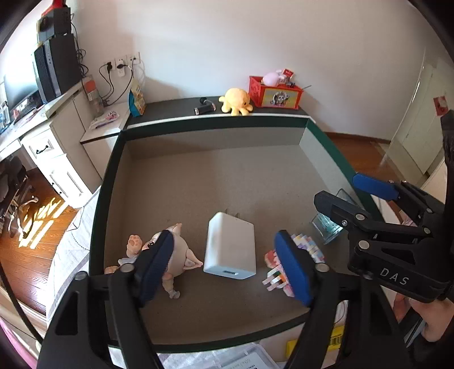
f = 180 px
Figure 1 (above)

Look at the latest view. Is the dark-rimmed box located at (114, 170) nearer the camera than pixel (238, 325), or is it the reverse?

pixel (238, 325)

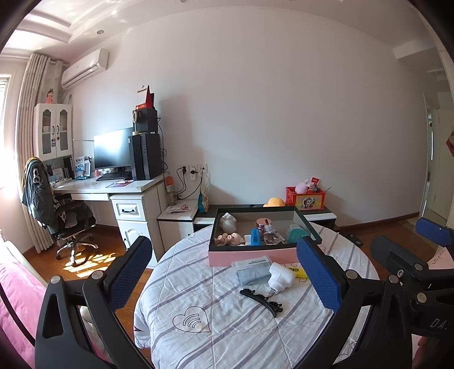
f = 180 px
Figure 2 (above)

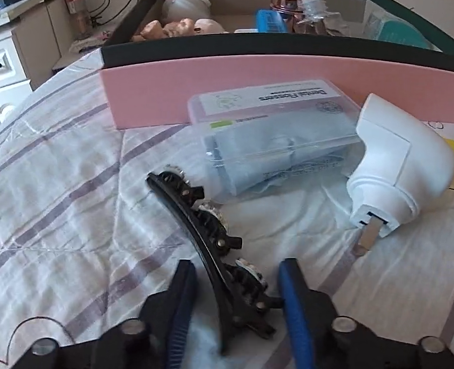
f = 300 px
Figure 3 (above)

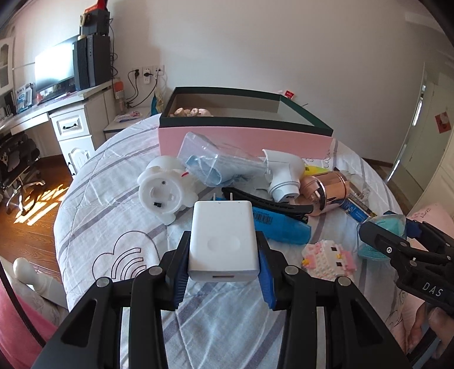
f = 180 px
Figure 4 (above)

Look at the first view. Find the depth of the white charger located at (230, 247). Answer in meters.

0.131 m

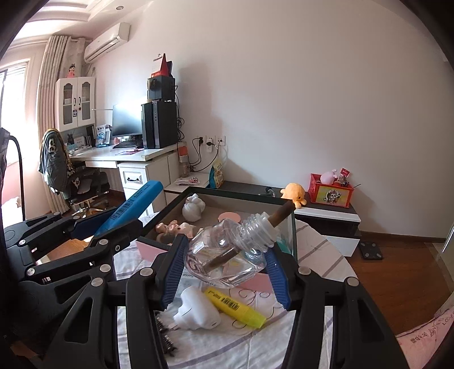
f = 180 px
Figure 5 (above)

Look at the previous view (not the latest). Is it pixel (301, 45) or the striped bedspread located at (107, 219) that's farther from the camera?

pixel (301, 45)

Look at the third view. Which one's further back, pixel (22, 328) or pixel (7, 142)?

pixel (7, 142)

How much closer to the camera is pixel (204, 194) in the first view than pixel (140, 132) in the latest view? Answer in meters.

1.179 m

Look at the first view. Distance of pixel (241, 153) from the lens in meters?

0.250 m

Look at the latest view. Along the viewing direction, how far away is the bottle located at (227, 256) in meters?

0.101 m

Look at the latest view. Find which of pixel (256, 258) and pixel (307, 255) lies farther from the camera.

pixel (307, 255)

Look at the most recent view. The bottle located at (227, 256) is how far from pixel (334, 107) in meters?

1.410 m

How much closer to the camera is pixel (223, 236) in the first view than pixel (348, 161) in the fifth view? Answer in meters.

0.985 m

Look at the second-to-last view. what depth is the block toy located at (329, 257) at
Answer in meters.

0.117 m

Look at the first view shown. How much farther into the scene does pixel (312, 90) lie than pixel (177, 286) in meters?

1.021 m

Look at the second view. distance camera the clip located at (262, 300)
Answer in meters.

0.262 m

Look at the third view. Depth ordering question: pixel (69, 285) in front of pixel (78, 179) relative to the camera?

yes

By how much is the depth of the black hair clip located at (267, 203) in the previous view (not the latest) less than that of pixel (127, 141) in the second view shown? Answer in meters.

1.209 m

